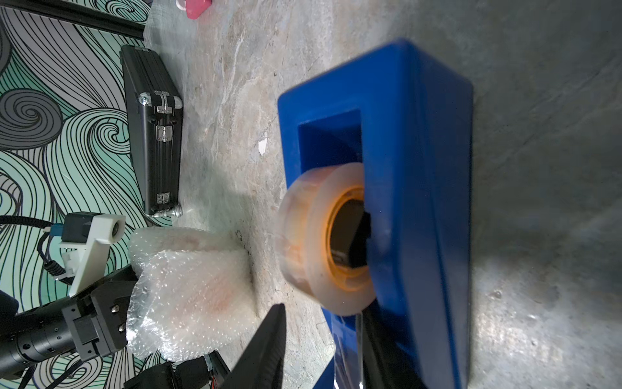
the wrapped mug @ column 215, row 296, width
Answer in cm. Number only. 13.7
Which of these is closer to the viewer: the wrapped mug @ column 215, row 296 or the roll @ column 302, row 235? roll
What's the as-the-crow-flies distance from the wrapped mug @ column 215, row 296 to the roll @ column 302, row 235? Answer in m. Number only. 0.221
